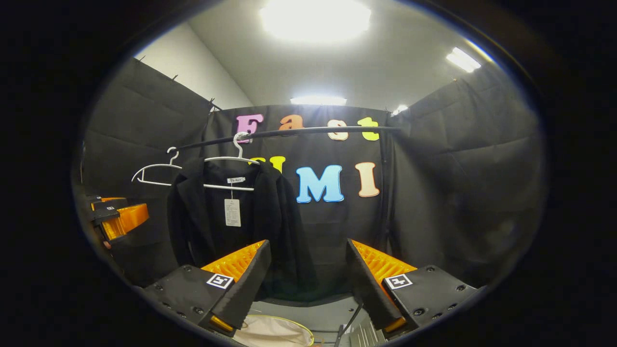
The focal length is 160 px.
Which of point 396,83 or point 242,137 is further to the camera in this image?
point 396,83

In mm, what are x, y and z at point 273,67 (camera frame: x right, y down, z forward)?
(-626, -2113, 1929)

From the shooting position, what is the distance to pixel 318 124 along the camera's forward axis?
129.2 cm

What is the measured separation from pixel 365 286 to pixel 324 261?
1.02 metres

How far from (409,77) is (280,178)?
3.09 metres

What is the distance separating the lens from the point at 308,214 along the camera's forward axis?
1036 millimetres

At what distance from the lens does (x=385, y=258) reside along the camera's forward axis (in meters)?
0.10

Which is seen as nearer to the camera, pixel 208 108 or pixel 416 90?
pixel 208 108

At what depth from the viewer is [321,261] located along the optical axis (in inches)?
36.24

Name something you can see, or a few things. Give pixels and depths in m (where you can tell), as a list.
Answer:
- laundry hamper [274,331]
- jacket [231,226]: 0.400 m

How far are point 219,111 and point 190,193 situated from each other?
148.4cm

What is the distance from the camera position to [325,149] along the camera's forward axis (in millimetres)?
1203

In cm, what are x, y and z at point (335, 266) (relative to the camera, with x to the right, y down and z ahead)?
(17.9, 71.4, 90.9)

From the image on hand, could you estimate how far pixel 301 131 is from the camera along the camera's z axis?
0.40 m

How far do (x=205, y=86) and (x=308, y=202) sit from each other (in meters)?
2.43

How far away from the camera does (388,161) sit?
1117 mm

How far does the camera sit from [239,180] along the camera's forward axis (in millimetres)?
431
